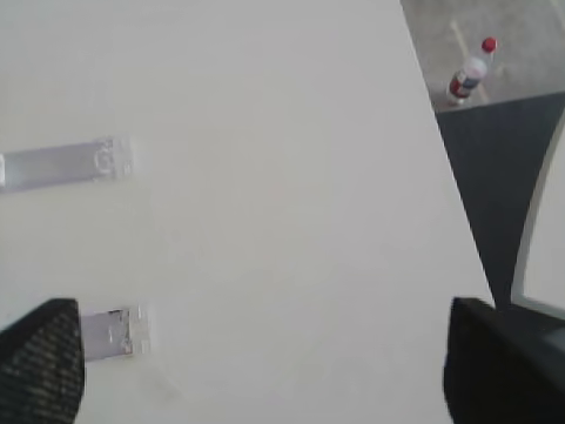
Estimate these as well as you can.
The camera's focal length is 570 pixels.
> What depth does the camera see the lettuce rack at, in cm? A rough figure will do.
I don't see the lettuce rack anywhere in the frame.
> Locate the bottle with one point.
[472, 71]
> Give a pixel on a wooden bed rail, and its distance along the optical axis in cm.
I can't tell, because I don't see any wooden bed rail.
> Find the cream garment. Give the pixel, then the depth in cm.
I can't spot any cream garment.
